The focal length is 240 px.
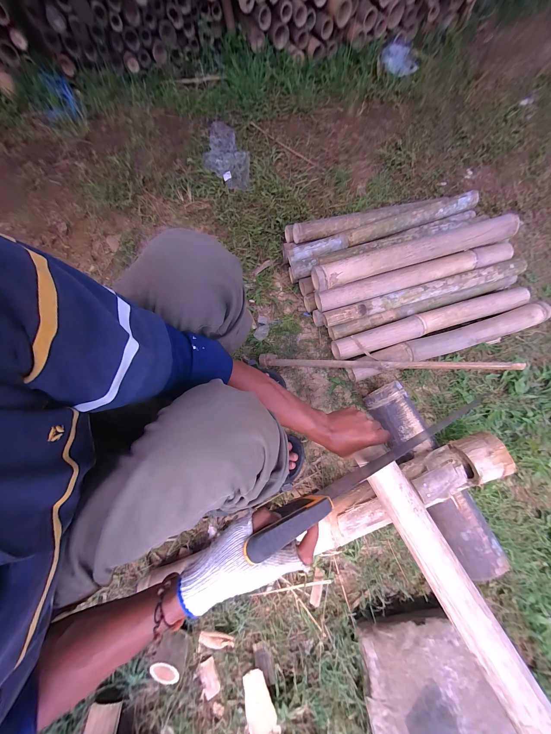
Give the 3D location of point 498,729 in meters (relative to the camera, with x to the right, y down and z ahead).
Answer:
(0.378, 0.614, 0.410)

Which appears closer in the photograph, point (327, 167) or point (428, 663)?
point (428, 663)

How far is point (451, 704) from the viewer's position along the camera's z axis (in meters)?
0.427

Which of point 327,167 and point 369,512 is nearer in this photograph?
point 369,512

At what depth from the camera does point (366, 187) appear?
93.2 centimetres

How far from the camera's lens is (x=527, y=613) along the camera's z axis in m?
0.524

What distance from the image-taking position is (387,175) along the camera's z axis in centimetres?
95.3

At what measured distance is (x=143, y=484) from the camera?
0.216 meters

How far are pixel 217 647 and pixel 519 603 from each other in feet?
2.161

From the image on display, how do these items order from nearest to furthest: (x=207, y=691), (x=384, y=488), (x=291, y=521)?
(x=291, y=521), (x=384, y=488), (x=207, y=691)

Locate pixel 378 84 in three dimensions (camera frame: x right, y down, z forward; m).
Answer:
(0.474, -1.296, 1.111)

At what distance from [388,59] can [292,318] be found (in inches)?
55.59

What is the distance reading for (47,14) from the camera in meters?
0.924

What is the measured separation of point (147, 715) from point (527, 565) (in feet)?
2.838

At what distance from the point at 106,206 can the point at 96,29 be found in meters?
0.787

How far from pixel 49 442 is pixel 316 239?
797 mm

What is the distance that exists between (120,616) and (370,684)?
18.94 inches

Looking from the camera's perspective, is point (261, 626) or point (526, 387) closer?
point (261, 626)

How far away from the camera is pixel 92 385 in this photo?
0.203 m

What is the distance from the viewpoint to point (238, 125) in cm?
100.0

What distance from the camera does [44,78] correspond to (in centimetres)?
103.4

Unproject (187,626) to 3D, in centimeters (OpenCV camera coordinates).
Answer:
(-19.0, 56.3, 52.5)

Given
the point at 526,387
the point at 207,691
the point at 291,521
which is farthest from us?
the point at 526,387
